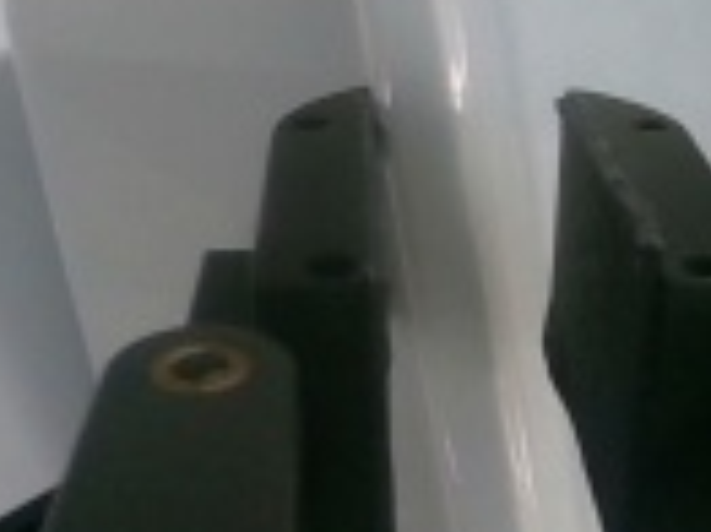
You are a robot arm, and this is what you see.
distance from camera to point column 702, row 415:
79 millimetres
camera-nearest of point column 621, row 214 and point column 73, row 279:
point column 621, row 214
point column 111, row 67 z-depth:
155 millimetres
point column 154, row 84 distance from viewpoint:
150 millimetres
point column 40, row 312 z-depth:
169 millimetres
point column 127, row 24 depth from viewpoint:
149 millimetres
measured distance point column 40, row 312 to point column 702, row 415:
113 millimetres
